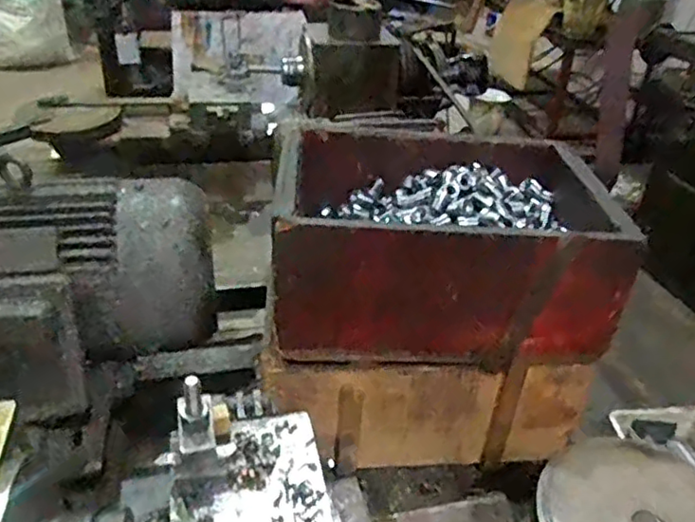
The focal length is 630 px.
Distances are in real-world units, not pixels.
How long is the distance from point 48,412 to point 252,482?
0.791 feet

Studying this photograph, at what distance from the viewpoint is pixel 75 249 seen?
0.624 m

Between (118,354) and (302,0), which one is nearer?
(118,354)

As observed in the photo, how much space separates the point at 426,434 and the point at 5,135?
956 mm

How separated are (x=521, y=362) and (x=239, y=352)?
41.5 centimetres

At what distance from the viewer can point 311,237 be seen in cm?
55.9

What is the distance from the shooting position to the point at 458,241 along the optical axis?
0.574m

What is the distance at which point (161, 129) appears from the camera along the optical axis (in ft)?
4.085

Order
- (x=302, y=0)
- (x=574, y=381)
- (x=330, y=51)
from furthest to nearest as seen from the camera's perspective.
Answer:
(x=302, y=0)
(x=330, y=51)
(x=574, y=381)

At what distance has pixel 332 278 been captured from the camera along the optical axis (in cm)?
58.5

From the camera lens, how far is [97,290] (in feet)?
2.065

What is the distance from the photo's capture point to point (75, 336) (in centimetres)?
59.4

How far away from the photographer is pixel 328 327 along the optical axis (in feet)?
2.031

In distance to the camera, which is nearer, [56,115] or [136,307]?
[136,307]

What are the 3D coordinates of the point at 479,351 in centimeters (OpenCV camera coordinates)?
(13.5, 9.3, 63.8)

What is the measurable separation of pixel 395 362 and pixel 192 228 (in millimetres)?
253

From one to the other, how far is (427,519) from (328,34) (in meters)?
0.997

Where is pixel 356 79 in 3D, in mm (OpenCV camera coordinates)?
(20, -373, 1296)

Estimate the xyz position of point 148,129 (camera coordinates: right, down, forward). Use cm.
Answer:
(-38.8, -25.7, 125.5)

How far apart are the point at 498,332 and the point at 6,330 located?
45.1cm

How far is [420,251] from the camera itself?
57.1cm

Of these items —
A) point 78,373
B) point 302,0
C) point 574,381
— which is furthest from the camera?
point 302,0

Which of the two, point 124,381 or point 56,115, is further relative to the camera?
point 56,115
